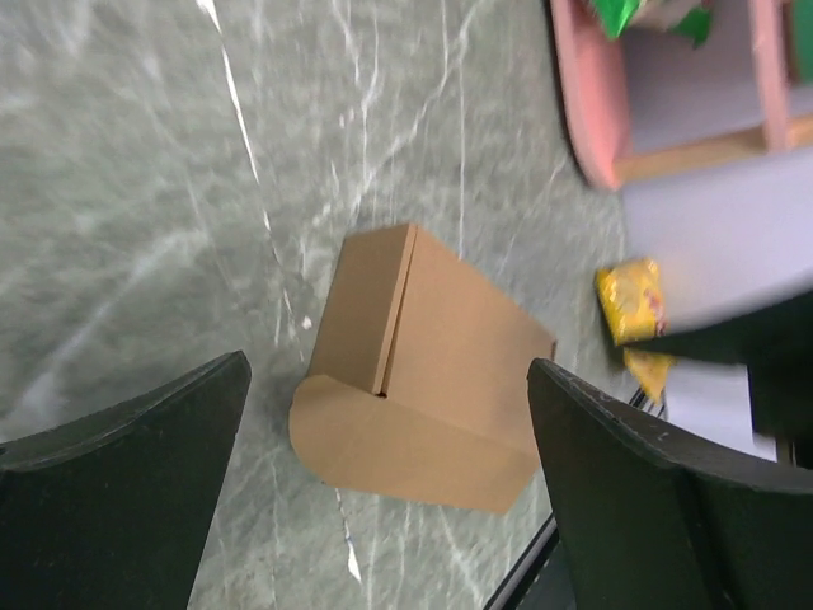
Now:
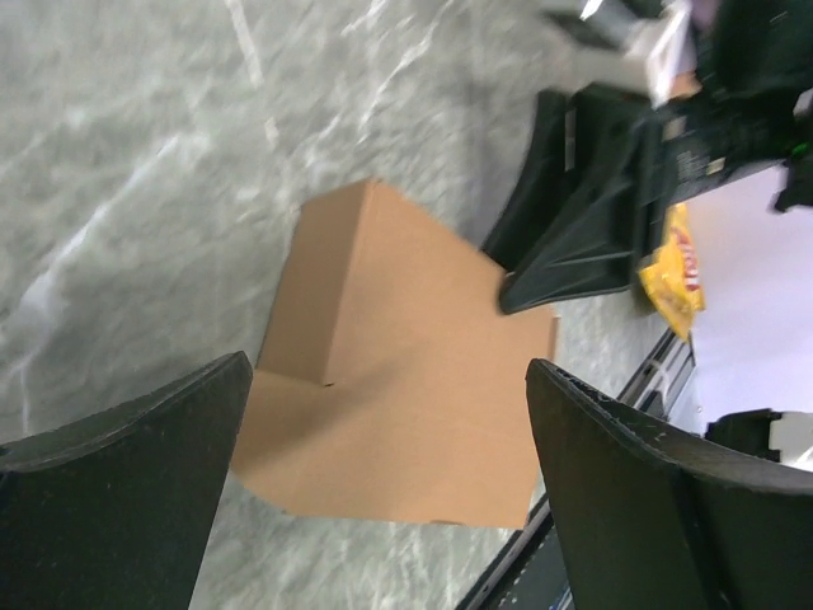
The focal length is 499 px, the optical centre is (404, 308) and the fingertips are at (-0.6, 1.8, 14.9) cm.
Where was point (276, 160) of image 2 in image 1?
[270, 249]
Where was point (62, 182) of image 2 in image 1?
[67, 286]
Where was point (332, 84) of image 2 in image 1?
[324, 174]
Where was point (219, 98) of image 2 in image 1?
[217, 196]
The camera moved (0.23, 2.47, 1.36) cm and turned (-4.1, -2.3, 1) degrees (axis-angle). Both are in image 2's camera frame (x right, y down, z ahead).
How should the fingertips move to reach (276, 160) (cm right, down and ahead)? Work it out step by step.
Match in image 1: (270, 249)
Lens distortion: small
Without the rotation = (270, 249) rotated by (4.1, 2.3, -1) degrees = (289, 215)
Shift in y = 215 - 160 = 55 px
Pixels from centre = 215 - 308 = -93 px
Depth = (focal length × move down - pixels from centre × move ahead) / shift = (499 × 2.47 - (-93) × 1.36) / 55 = (1232.53 - (-126.48)) / 55 = 1359.01 / 55 = 24.7 cm
Right of the camera = (x - centre x) × depth / focal length = (276 - 404) × 24.7 / 499 = -6.3 cm
Down from the camera = (y - centre y) × depth / focal length = (160 - 308) × 24.7 / 499 = -7.3 cm
From the fingertips = (right, down, depth) - fingertips = (-6.3, -7.3, 24.7) - (-0.6, 1.8, 14.9) = (-5.7, -9.1, 9.8) cm
If I closed now, would that point be between the fingertips? no
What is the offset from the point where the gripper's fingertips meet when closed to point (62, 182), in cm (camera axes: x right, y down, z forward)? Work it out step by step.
Match in image 1: (67, 286)
Lens distortion: small
Without the rotation = (67, 286) rotated by (4.1, 2.3, -1) degrees = (93, 257)
Shift in y = 257 - 182 = 75 px
Pixels from centre = 257 - 308 = -51 px
Depth = (focal length × move down - pixels from centre × move ahead) / shift = (499 × 2.47 - (-51) × 1.36) / 75 = (1232.53 - (-69.36)) / 75 = 1301.89 / 75 = 17.4 cm
Right of the camera = (x - centre x) × depth / focal length = (62 - 404) × 17.4 / 499 = -11.9 cm
Down from the camera = (y - centre y) × depth / focal length = (182 - 308) × 17.4 / 499 = -4.4 cm
From the fingertips = (right, down, depth) - fingertips = (-11.9, -4.4, 17.4) - (-0.6, 1.8, 14.9) = (-11.3, -6.2, 2.5) cm
If I closed now, would that point be between the fingertips? no
